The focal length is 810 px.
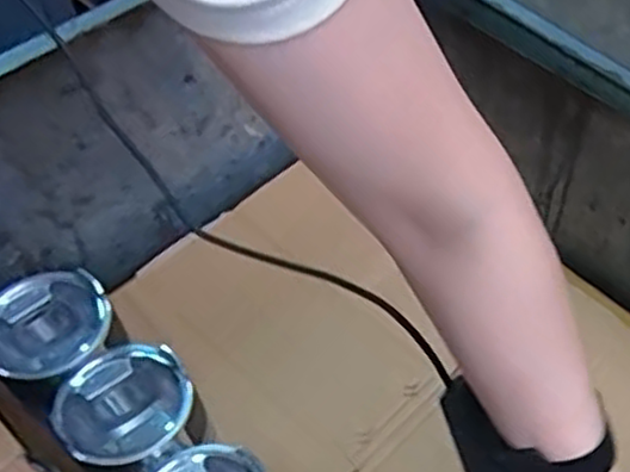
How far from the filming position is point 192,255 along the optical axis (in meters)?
0.84

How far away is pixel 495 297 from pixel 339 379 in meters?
0.39

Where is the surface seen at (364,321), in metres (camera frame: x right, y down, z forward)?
(0.047, 0.080, 0.758)

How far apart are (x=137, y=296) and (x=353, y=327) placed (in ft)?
0.69

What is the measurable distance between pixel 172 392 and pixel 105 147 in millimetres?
222

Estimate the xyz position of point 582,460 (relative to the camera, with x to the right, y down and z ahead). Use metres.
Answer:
(0.141, 0.120, 0.404)

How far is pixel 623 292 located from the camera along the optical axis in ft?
2.42

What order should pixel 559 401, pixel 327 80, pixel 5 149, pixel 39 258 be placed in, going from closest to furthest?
pixel 327 80 → pixel 559 401 → pixel 5 149 → pixel 39 258

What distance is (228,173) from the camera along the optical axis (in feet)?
2.90

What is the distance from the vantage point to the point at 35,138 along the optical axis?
714 millimetres

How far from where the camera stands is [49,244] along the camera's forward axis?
0.79 meters

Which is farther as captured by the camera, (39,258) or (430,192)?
(39,258)

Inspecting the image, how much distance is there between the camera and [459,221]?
34.9cm

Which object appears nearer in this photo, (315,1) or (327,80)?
(315,1)

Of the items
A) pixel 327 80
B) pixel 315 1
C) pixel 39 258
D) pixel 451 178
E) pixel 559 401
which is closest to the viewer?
pixel 315 1

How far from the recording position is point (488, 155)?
0.35 metres

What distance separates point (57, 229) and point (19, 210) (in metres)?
0.05

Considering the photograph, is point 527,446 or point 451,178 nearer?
point 451,178

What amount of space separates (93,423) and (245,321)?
0.17m

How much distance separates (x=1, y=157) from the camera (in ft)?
2.32

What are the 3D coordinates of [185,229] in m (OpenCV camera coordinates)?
(-0.127, -0.005, 0.879)

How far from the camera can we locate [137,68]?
74.0cm
